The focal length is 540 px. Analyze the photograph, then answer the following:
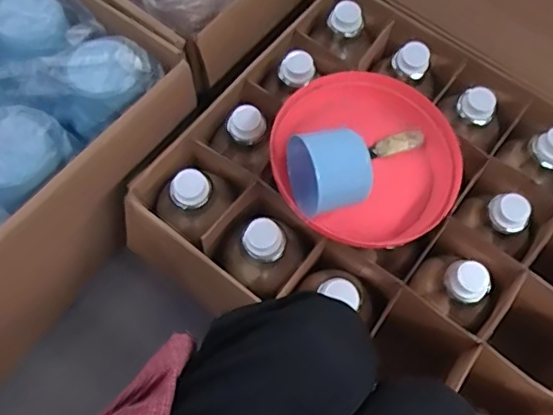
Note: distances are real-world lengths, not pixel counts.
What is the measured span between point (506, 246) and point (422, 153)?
0.177 meters

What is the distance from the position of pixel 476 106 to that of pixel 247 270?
38.5 centimetres

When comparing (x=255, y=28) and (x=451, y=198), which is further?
(x=255, y=28)

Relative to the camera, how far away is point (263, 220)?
65.6cm

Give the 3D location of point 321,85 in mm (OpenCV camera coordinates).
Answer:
(56, -150, 668)

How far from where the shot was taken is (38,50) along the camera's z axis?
726 mm

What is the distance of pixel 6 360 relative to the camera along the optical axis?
705mm

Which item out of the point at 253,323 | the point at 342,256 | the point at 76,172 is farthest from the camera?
the point at 342,256

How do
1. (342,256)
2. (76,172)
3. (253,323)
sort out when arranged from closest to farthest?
(253,323)
(76,172)
(342,256)

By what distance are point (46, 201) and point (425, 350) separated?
0.490 m

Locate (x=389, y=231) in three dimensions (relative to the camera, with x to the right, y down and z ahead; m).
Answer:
(0.135, 0.028, 0.651)

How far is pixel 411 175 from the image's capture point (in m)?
0.693

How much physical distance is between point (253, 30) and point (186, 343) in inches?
21.66

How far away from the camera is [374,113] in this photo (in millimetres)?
694

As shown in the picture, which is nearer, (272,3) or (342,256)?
(342,256)

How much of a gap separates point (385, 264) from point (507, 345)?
0.193m

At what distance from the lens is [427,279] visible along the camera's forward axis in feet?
2.326

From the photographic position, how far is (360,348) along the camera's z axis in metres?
0.380

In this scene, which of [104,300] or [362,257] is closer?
[362,257]

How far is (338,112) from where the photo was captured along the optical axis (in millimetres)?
682

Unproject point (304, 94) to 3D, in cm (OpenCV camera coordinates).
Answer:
(3.4, -13.7, 66.2)

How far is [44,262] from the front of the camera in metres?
0.669

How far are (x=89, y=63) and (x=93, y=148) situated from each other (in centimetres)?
13.3
